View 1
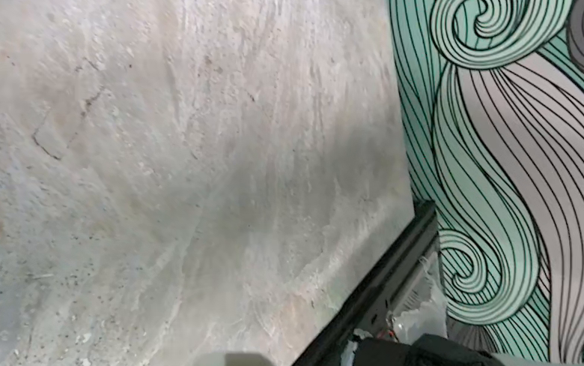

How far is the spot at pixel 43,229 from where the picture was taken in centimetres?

about 24.7 cm

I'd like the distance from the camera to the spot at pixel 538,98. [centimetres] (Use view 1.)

about 65.1 cm

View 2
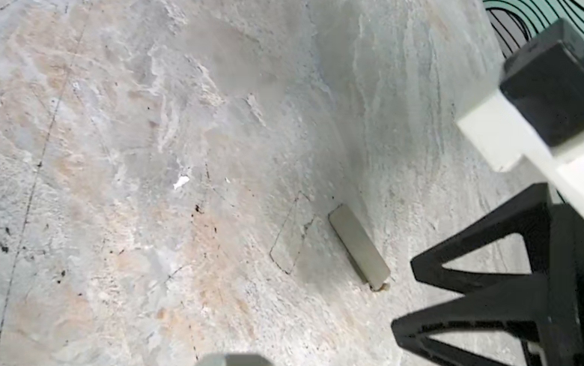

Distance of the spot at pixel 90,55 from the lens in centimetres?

about 25.3 cm

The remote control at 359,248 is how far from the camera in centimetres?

about 34.9 cm

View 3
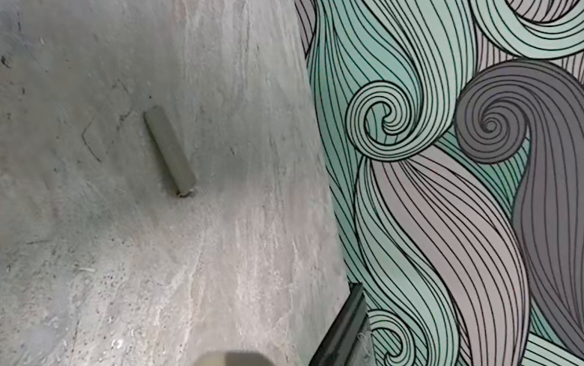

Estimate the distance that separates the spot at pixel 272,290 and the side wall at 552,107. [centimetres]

about 47.5 cm

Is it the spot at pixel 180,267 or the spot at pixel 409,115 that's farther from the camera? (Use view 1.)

the spot at pixel 409,115

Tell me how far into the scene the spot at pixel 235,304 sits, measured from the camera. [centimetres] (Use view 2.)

about 27.1 cm

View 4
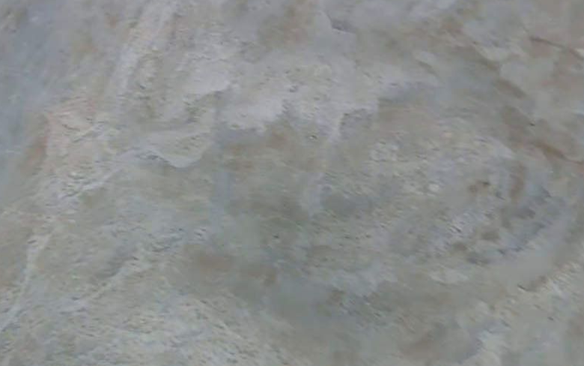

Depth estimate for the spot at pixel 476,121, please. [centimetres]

about 29.1 cm

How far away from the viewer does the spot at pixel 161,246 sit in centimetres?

about 26.2 cm

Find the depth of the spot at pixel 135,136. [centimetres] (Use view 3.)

about 30.2 cm

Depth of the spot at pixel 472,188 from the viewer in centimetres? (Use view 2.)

about 49.8 cm

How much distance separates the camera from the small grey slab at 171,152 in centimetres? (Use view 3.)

about 33.0 cm

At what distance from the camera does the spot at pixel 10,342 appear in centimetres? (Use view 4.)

about 24.3 cm

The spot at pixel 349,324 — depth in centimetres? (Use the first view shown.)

about 51.3 cm

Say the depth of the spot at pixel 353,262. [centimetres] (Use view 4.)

about 26.0 cm

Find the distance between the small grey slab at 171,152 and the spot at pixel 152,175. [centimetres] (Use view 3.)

about 2.4 cm

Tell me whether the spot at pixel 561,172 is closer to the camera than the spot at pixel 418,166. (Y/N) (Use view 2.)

Y

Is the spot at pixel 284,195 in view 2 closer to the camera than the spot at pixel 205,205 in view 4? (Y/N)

N

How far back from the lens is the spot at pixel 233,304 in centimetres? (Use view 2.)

about 27.0 cm

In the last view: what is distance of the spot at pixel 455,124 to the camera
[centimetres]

about 29.0 cm

